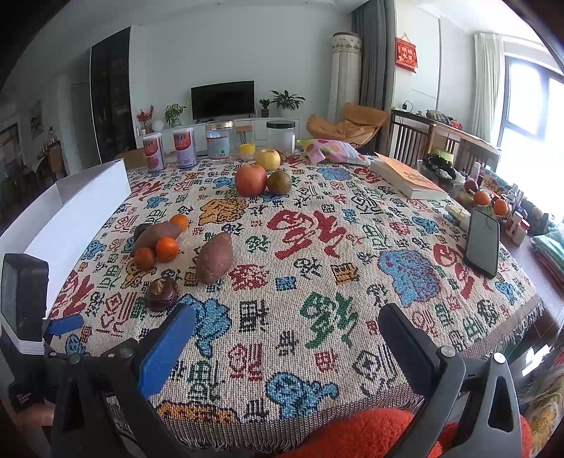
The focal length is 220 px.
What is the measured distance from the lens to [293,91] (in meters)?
2.447

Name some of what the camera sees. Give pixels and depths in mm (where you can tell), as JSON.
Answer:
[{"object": "phone", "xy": [482, 242]}, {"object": "snack bag", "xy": [331, 149], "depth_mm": 578}, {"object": "book", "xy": [409, 176], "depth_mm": 473}, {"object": "orange fuzzy sleeve", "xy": [353, 437]}, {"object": "sweet potato", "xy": [215, 259], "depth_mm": 232}, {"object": "taro", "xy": [161, 289], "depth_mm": 206}]

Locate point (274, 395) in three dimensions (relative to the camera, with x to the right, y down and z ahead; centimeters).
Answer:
(-0.9, 12.6, 14.8)

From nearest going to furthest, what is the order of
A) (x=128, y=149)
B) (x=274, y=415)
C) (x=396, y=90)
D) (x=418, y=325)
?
(x=274, y=415) < (x=418, y=325) < (x=396, y=90) < (x=128, y=149)

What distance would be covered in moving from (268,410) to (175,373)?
90mm

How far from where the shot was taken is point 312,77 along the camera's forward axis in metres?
2.332

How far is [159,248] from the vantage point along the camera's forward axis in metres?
0.255

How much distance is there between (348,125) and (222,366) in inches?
96.51

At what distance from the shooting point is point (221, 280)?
0.815ft

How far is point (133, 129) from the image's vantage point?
89.98 inches

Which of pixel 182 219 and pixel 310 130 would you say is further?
pixel 310 130

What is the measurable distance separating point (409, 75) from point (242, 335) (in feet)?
9.658

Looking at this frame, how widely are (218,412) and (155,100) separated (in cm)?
348.1

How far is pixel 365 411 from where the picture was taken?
0.128 meters

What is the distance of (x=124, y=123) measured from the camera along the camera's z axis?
217.7 cm

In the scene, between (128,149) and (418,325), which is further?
(128,149)

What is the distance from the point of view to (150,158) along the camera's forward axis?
54.5 cm

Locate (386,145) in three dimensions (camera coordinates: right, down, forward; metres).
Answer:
(1.185, -1.135, 2.169)
